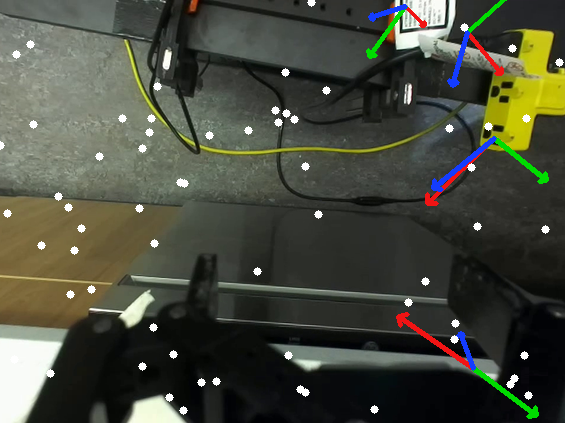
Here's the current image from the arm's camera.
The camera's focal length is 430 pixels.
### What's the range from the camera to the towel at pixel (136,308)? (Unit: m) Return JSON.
{"answer_m": 0.43}

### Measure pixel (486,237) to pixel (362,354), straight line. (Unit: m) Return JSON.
{"answer_m": 1.00}

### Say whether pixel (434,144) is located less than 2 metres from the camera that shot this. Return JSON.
{"answer": true}

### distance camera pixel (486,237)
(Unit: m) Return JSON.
{"answer_m": 1.31}

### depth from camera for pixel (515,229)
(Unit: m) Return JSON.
{"answer_m": 1.30}

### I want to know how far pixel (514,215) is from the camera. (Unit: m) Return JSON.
{"answer_m": 1.29}

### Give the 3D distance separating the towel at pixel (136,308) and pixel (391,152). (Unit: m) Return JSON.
{"answer_m": 0.96}

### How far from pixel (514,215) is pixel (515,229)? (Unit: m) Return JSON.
{"answer_m": 0.04}

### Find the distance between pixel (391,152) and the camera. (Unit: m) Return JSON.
{"answer_m": 1.24}

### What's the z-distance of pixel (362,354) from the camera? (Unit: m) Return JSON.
{"answer_m": 0.45}

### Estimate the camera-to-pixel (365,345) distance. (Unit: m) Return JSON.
{"answer_m": 0.47}

